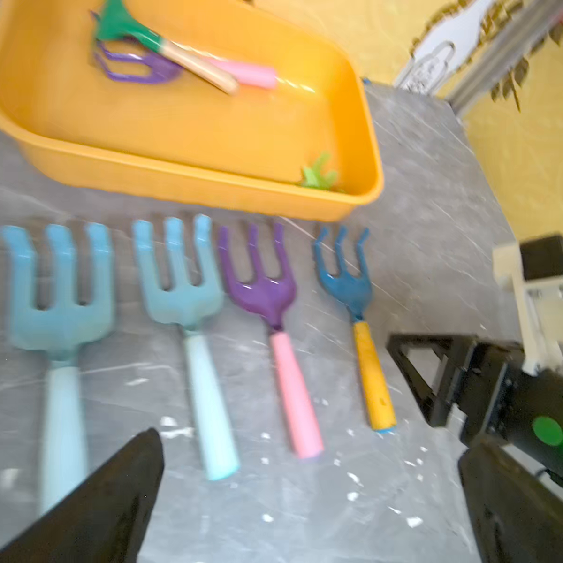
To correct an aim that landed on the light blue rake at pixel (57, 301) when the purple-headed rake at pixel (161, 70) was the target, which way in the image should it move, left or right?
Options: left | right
right
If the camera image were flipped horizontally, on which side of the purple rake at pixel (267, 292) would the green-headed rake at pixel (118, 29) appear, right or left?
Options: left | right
right
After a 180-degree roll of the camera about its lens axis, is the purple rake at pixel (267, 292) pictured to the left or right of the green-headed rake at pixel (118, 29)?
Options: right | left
left
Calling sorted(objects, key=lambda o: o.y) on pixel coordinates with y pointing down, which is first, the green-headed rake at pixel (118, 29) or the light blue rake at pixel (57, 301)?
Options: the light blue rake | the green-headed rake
the green-headed rake
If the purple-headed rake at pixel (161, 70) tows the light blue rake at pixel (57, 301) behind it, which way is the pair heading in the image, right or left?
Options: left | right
right
